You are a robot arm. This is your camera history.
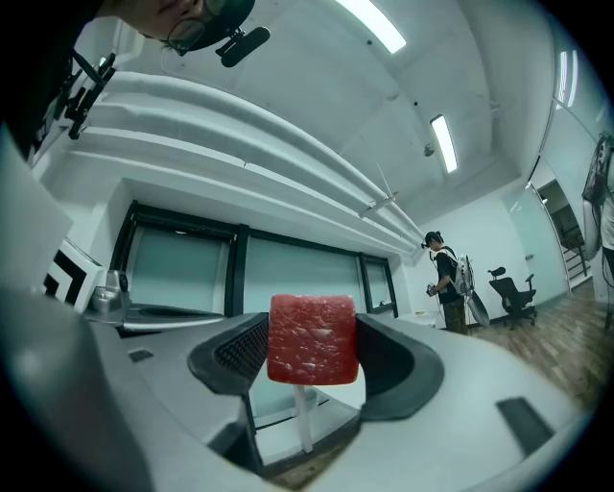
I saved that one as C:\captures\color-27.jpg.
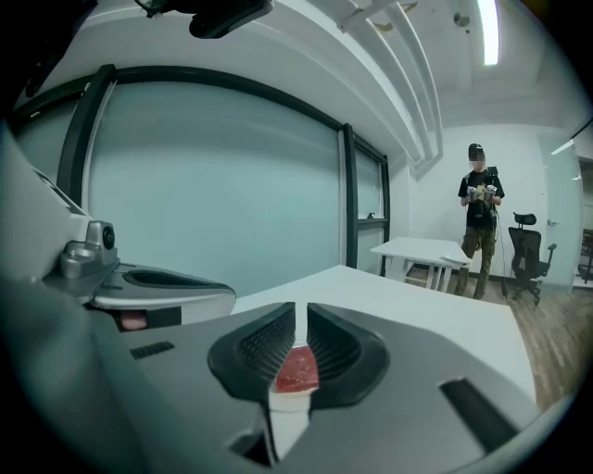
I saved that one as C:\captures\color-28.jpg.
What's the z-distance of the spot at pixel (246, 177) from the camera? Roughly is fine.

From the viewpoint of this photo, the spot at pixel (246, 177) is 26 inches away.

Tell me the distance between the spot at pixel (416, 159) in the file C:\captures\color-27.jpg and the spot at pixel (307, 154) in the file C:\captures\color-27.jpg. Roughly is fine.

Straight-line distance, the spot at pixel (416, 159) in the file C:\captures\color-27.jpg to the spot at pixel (307, 154) in the file C:\captures\color-27.jpg: 106 inches.

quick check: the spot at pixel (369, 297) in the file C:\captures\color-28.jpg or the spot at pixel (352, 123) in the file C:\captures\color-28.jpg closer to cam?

Comparing how far the spot at pixel (369, 297) in the file C:\captures\color-28.jpg and the spot at pixel (352, 123) in the file C:\captures\color-28.jpg are from the camera, the nearer is the spot at pixel (369, 297) in the file C:\captures\color-28.jpg.

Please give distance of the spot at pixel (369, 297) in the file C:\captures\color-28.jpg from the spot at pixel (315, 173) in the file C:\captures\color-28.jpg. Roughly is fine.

The spot at pixel (369, 297) in the file C:\captures\color-28.jpg and the spot at pixel (315, 173) in the file C:\captures\color-28.jpg sit about 34 inches from each other.

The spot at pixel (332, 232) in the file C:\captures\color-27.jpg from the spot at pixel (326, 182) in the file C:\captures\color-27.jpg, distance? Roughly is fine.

The Euclidean distance from the spot at pixel (332, 232) in the file C:\captures\color-27.jpg to the spot at pixel (326, 182) in the file C:\captures\color-27.jpg measures 20 inches.

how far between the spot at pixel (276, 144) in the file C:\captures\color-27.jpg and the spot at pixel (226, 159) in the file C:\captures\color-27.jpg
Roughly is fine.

The distance separating the spot at pixel (276, 144) in the file C:\captures\color-27.jpg and the spot at pixel (226, 159) in the file C:\captures\color-27.jpg is roughly 14 inches.

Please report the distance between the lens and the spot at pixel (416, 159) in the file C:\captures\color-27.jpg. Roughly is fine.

The spot at pixel (416, 159) in the file C:\captures\color-27.jpg sits 85 inches from the camera.

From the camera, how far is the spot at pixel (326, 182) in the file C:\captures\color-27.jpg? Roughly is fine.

The spot at pixel (326, 182) in the file C:\captures\color-27.jpg is at a depth of 43 inches.

